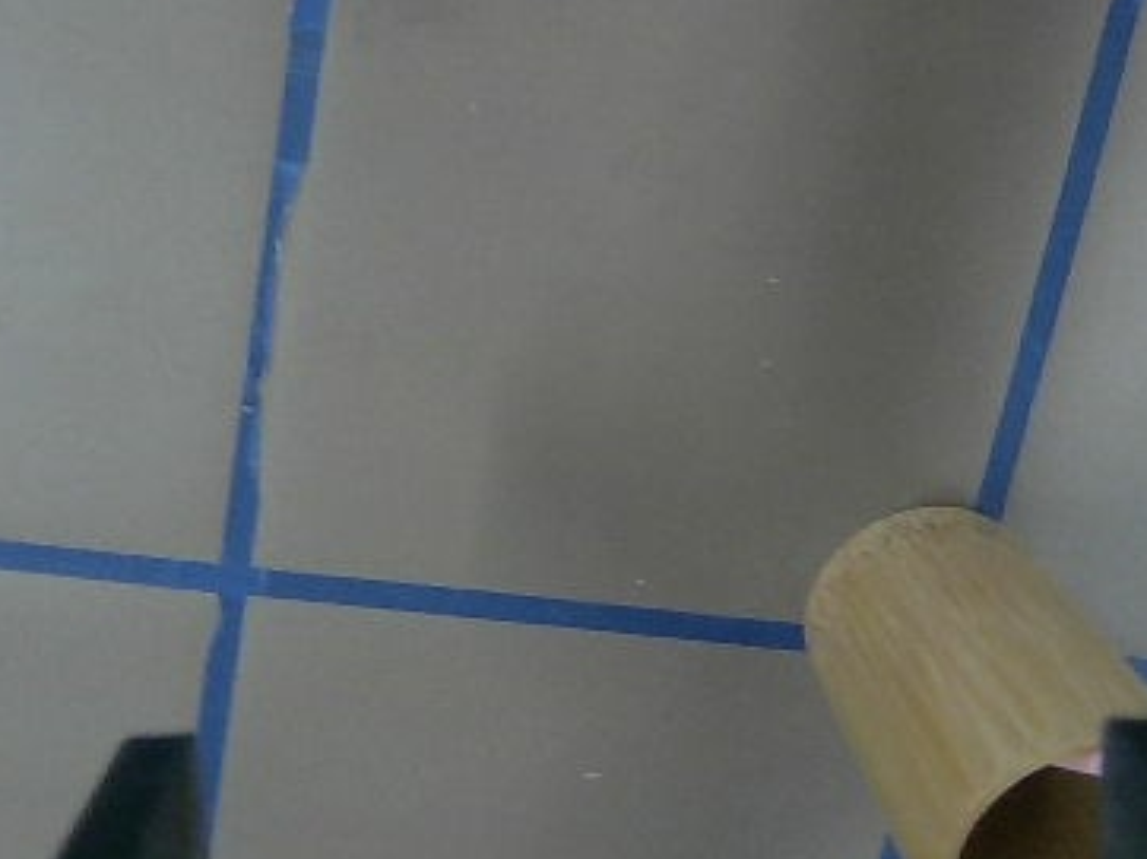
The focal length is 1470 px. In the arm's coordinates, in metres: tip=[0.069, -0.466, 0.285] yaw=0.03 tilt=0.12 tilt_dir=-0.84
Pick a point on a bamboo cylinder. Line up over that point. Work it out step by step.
Bamboo cylinder: pixel (964, 676)
Where the gripper would land: (500, 226)
Error right in the image ≈ 0.118 m
Error up in the image ≈ -0.112 m
Image right, in the arm's axes = (cos(yaw), sin(yaw)) = (cos(0.03), sin(0.03)) = (1.000, 0.030)
Image up, in the arm's axes = (-sin(yaw), cos(yaw)) = (-0.030, 1.000)
Move = error right × image right + error up × image up = 0.118 × (1.000, 0.030) + (-0.112) × (-0.030, 1.000) = (0.121, -0.108) m
Target = tip + move = (0.069, -0.466) + (0.121, -0.108) = (0.190, -0.574) m
Length of the move = √(0.121² + (-0.108)²) = 0.162 m
Lined up to begin with (within 0.02 m)? 0.162 ≥ 0.02, so no
